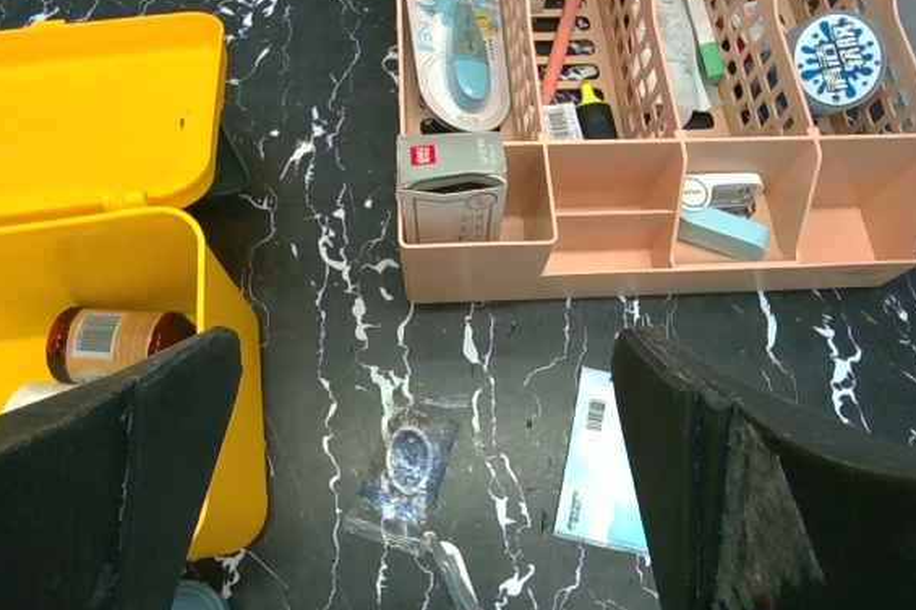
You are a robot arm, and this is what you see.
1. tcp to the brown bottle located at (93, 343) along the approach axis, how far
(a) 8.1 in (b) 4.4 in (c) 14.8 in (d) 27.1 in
b
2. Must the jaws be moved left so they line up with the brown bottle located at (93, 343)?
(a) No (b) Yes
b
